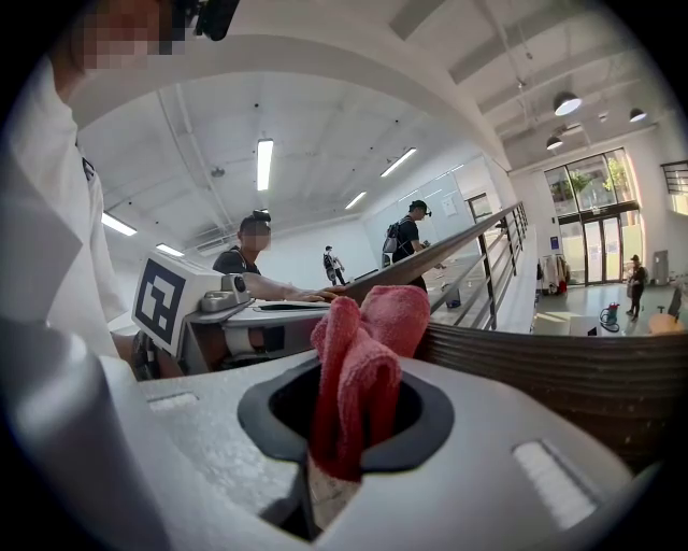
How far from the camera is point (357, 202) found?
235.02 inches

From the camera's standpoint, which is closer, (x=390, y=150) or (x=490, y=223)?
(x=490, y=223)

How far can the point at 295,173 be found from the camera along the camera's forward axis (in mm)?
3640

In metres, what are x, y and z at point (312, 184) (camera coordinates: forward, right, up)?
(4.510, -1.144, 2.571)

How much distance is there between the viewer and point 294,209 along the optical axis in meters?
5.107

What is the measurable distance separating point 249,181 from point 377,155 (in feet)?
11.212

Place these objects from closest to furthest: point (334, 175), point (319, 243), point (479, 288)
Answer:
point (479, 288) → point (334, 175) → point (319, 243)

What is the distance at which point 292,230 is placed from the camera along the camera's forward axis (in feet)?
16.840

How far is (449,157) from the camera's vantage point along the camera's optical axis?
332.2 centimetres

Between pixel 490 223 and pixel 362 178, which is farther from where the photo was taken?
pixel 362 178

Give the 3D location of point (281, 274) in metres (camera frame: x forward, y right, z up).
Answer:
(4.934, -2.200, -0.167)

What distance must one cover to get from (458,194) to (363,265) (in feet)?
12.317

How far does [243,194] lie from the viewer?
3439 millimetres

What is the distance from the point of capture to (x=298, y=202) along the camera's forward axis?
16.909 ft

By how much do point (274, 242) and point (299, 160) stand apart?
8.754 ft

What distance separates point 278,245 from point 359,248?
9.186 ft

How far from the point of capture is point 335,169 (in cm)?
416.7
